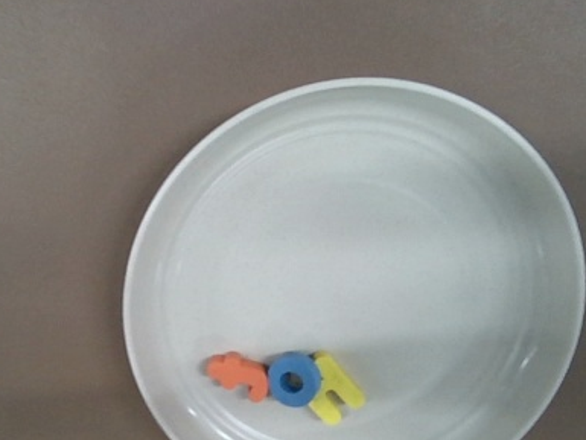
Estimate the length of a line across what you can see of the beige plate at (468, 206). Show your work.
Physical size ≈ 19.6 cm
Edge pixels: (124, 296), (585, 296)
Apparent size = 585 - 124 = 461 px
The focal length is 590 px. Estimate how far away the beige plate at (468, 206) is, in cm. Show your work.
Distance = focal length * physical size / apparent size = 590 * 19.6 / 461 = 25.1 cm
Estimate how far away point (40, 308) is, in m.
0.280
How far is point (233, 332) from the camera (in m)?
0.276
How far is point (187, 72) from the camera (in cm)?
24.7
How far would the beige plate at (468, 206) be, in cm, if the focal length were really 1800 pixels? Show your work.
Distance = focal length * physical size / apparent size = 1800 * 19.6 / 461 = 76.5 cm
